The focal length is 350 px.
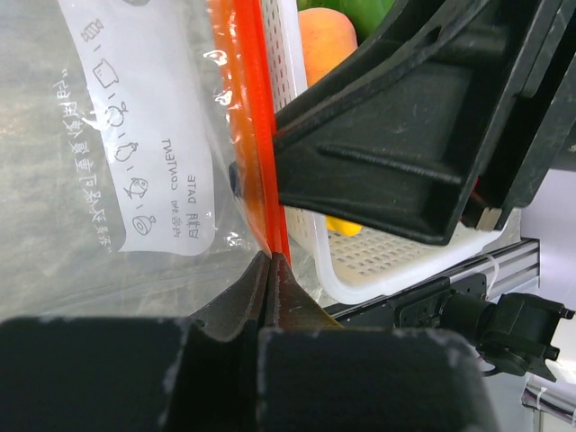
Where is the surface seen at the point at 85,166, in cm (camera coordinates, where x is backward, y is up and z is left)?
(-25.6, 3.8, 14.8)

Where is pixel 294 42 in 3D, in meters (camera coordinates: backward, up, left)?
(-0.218, 0.109, -0.005)

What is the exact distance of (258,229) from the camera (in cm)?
14.4

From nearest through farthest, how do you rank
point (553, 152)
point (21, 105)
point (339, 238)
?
point (553, 152), point (21, 105), point (339, 238)

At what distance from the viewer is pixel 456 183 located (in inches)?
4.49

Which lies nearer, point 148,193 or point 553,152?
point 553,152

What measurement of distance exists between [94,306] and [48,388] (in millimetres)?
274

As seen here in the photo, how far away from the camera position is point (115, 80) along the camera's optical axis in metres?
0.26

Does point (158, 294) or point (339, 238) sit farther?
point (339, 238)

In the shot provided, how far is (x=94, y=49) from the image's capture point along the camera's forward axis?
25.4 cm

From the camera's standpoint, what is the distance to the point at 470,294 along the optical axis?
1.676 feet

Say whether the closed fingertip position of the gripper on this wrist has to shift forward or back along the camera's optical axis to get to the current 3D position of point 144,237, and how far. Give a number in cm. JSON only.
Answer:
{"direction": "forward", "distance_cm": 13.3}

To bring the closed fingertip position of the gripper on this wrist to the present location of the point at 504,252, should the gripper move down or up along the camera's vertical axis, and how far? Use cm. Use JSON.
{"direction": "down", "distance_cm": 4.0}

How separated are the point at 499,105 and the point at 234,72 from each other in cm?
8.4

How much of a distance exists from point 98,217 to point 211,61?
156mm

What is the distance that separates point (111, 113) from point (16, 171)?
0.07m

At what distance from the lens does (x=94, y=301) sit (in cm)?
26.7

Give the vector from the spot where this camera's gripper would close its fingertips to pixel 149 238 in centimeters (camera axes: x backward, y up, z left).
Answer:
(-13.5, 0.2, 10.5)

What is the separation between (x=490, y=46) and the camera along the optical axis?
98mm

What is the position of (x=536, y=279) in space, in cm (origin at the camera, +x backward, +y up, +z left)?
(-65.8, -11.5, -47.2)

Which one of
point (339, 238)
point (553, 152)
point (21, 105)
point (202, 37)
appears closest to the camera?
point (553, 152)

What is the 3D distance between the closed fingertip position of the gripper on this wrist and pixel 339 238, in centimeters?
20.3

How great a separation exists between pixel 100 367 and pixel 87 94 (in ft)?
0.91

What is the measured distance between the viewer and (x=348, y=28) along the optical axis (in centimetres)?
27.4

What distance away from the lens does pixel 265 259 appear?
0.13m

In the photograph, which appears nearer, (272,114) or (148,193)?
(272,114)

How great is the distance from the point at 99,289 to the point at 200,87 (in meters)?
0.18
